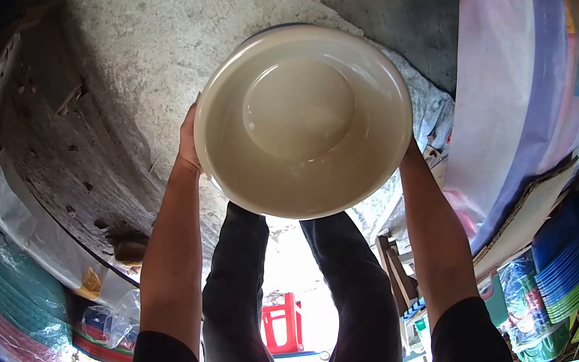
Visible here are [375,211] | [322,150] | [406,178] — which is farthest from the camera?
[375,211]

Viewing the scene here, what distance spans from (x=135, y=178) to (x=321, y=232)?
61.4 centimetres

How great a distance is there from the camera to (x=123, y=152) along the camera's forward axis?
0.558 meters

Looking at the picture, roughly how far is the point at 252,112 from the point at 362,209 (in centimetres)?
62.5

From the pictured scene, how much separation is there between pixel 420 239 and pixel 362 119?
222 mm

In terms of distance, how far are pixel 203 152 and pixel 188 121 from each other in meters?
0.056

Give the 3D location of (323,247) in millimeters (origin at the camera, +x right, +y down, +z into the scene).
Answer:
(77, 152, 495)

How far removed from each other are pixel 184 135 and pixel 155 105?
28.6cm

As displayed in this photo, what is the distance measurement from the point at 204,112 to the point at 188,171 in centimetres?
9.5

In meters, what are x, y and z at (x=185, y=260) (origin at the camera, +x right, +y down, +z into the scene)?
(-0.133, 0.100, 0.251)

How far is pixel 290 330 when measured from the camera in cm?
127.1

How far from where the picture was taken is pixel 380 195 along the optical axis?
80.2cm

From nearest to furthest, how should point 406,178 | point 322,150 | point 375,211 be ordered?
point 406,178 < point 322,150 < point 375,211

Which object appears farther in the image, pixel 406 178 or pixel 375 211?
pixel 375 211

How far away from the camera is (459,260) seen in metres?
0.210

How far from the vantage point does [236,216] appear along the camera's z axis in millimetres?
554

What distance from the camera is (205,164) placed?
31.7cm

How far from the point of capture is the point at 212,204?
0.746m

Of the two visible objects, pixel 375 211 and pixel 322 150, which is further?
pixel 375 211

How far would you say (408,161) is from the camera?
1.128 ft

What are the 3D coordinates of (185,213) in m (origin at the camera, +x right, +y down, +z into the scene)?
(-0.143, 0.043, 0.282)

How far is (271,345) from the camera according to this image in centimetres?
139.2
